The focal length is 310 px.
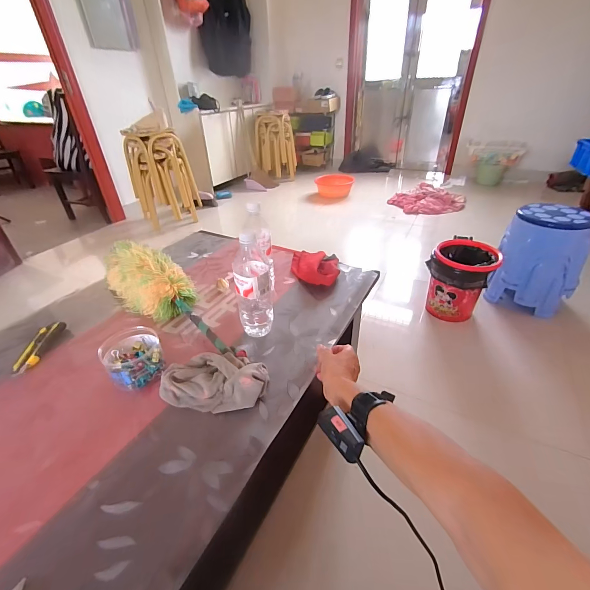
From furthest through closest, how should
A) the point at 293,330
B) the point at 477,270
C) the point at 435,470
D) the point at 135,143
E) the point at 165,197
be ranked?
the point at 165,197 → the point at 135,143 → the point at 477,270 → the point at 293,330 → the point at 435,470

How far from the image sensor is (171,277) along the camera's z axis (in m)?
0.749

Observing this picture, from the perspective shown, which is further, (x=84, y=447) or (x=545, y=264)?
(x=545, y=264)

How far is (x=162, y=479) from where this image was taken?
42.7 centimetres

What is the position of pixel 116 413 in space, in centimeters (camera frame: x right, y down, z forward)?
(-30.2, 20.0, 52.5)

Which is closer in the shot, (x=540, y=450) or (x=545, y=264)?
(x=540, y=450)

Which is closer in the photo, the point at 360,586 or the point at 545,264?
the point at 360,586

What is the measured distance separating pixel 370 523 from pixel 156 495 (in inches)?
22.17

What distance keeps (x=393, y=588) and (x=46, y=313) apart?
38.96 inches

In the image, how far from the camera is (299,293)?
800 millimetres

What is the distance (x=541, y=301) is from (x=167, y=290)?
1.606 meters

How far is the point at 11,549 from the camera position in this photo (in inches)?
14.42

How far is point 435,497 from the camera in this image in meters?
0.293

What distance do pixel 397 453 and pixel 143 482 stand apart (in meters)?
0.343

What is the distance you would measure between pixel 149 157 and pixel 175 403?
2.337 meters

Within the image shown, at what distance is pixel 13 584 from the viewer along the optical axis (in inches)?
13.35

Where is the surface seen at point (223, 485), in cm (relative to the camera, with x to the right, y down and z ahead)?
(-9.6, 25.7, 41.8)

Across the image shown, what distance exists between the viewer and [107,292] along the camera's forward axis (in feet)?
2.832

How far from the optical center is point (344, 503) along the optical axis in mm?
781

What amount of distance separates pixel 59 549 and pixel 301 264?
712 mm

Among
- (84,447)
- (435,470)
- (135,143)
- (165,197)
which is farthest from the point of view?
(165,197)

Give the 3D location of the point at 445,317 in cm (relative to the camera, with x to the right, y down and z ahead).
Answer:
(70.3, 10.7, 144.8)

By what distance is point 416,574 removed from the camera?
2.115 feet
